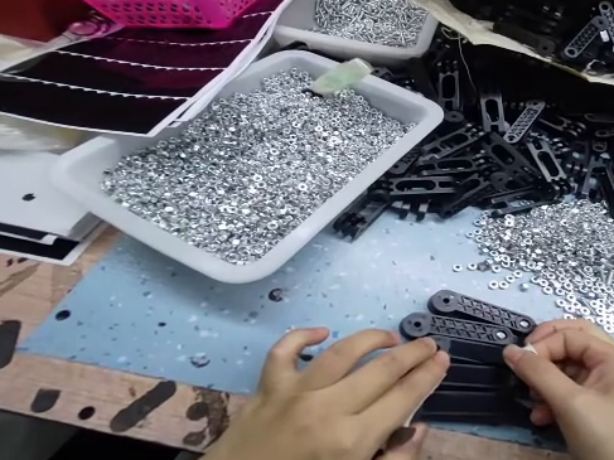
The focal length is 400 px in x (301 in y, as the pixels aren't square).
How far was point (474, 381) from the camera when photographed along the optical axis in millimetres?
265

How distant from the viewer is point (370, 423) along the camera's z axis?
0.702ft

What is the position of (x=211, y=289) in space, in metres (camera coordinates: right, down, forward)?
(-0.061, 0.052, 0.323)

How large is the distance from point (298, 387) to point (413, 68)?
1.131ft

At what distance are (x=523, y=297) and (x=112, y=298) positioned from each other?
28.8 centimetres

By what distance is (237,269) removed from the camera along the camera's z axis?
26.4cm

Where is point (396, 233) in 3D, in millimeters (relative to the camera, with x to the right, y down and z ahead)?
(74, 5, 328)

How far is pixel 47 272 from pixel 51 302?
0.029m

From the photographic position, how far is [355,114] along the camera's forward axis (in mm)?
369

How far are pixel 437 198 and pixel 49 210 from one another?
28.5 centimetres

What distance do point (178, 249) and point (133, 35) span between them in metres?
0.349

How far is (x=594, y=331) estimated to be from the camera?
231mm

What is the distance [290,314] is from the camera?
1.006ft

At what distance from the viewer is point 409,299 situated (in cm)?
30.1

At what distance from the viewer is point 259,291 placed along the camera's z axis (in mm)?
316

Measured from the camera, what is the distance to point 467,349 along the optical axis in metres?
0.261

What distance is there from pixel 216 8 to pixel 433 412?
464 mm

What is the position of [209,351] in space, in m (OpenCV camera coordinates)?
(-0.055, 0.099, 0.302)
